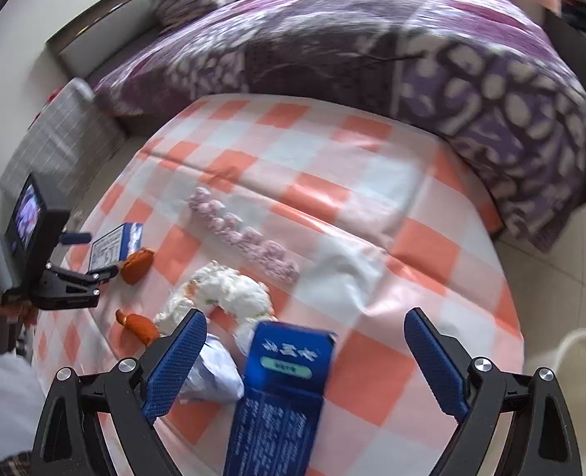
### Not the pixel distance, the real one: how far is point (423, 385) from point (241, 449)?
133 mm

### Say the depth of point (380, 145).
254 mm

### Point (463, 307) is how far from the camera?
167 mm

### Can you tell me whether point (286, 303) or point (125, 112) is closer to the camera?
Point (286, 303)

